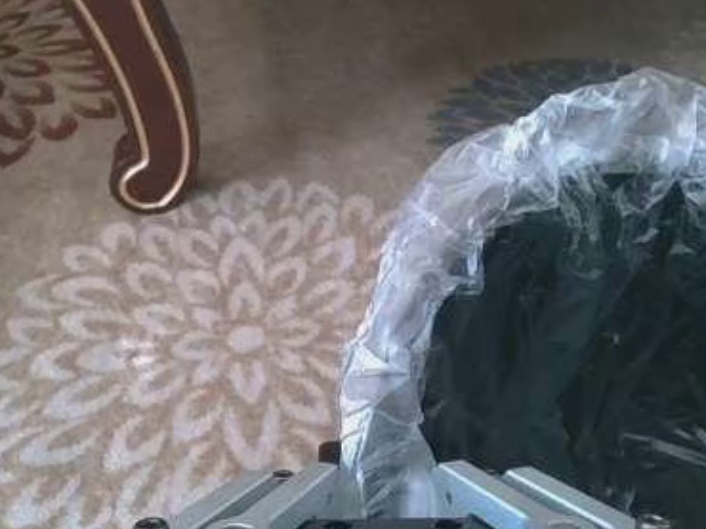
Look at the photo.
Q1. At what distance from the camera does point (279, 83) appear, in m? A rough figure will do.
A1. 0.97 meters, roughly.

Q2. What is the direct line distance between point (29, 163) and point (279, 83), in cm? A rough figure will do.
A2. Roughly 32 centimeters in a straight line.

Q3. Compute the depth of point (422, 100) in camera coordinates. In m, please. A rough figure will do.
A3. Estimated at 0.94 meters.

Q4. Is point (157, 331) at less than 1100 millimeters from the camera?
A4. yes

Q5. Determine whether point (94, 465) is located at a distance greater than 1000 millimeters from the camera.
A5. no

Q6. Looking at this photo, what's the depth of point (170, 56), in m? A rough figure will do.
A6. 0.68 meters.

